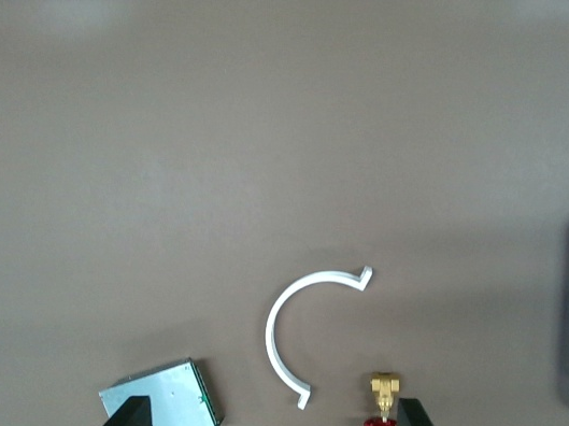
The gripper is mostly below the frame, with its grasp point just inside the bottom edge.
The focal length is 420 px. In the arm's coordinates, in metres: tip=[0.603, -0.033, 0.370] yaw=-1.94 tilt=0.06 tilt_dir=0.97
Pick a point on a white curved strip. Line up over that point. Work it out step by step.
White curved strip: pixel (326, 277)
Spot straight below the gripper: (310, 289)
Gap right in the image ~ 0.022 m
Gap up in the image ~ 0.018 m
Image right, in the arm's axes = (cos(yaw), sin(yaw)) = (cos(-1.94), sin(-1.94)) = (-0.361, -0.933)
Image up, in the arm's axes = (-sin(yaw), cos(yaw)) = (0.933, -0.361)
Move = gap right * image right + gap up * image up = 0.022 * (-0.361, -0.933) + 0.018 * (0.933, -0.361) = (0.009, -0.027) m
Goal = tip + move = (0.603, -0.033) + (0.009, -0.027) = (0.612, -0.060) m
Length of the move = sqrt(0.009**2 + (-0.027)**2) = 0.028 m
Lined up before the move (within 0.02 m)? 0.028 >= 0.02, so no
